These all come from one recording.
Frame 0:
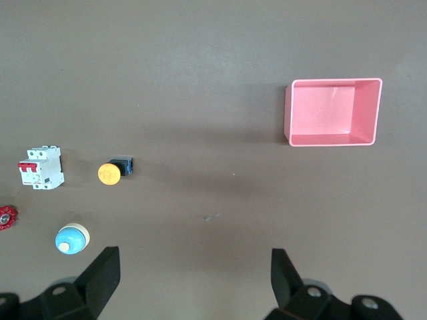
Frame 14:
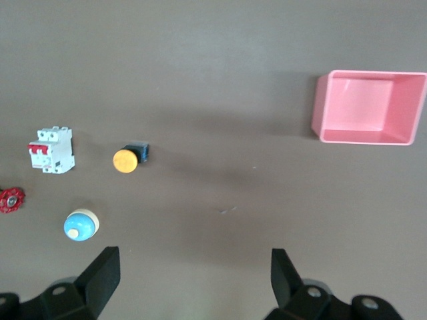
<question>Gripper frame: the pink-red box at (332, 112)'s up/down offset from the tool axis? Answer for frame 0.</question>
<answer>up: 11.3 cm</answer>
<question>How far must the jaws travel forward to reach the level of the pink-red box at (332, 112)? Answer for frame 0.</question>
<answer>33.7 cm</answer>
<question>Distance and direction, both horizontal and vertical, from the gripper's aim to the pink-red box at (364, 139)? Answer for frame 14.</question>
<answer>right: 25.8 cm and up: 6.4 cm</answer>
